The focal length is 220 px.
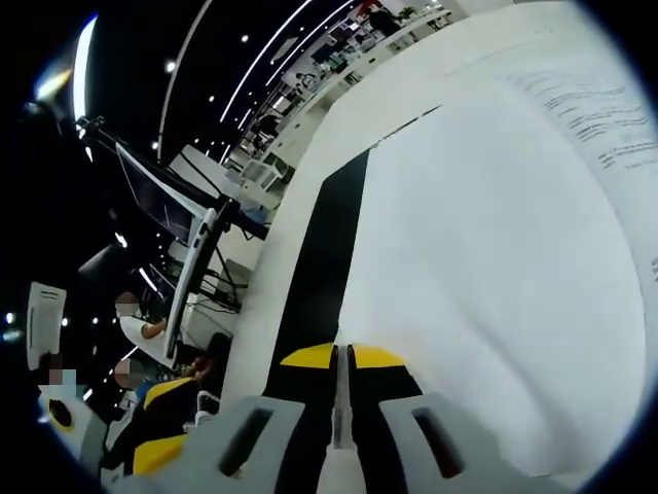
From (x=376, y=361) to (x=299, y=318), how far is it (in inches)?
5.14

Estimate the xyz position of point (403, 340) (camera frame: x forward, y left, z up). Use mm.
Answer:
(110, -36, -49)

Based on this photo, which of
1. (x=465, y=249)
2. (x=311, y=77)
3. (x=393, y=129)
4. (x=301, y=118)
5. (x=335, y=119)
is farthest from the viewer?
(x=311, y=77)

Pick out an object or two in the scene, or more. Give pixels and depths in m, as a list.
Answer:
- blank turned page (494,257): 0.087 m

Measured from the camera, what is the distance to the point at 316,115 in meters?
2.178

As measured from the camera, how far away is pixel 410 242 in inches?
5.54

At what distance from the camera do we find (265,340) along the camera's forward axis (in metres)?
0.244

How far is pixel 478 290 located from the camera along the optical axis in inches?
3.46

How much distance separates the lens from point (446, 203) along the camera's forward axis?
0.420ft

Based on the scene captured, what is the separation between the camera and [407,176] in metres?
0.176

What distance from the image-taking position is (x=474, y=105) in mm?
137

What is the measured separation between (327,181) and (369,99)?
11.21 inches

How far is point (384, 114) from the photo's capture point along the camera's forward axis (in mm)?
300

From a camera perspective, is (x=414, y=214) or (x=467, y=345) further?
(x=414, y=214)

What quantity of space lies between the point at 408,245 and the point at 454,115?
142 mm

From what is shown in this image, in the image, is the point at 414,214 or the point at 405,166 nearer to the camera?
the point at 414,214

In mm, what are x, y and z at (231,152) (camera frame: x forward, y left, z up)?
(4750, 2764, 2604)

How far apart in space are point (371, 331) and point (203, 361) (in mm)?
1548
